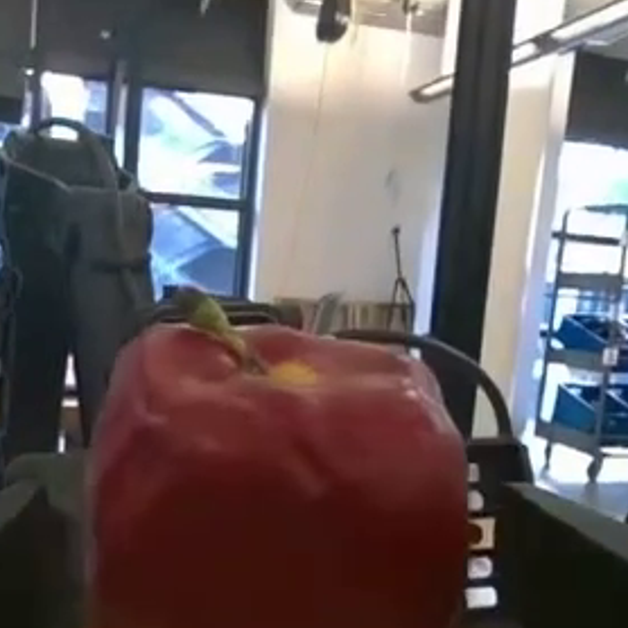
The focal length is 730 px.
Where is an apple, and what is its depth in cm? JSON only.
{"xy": [278, 541], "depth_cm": 8.9}
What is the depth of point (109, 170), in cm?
44.5
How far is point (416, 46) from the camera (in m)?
4.259
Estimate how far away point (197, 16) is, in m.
4.223
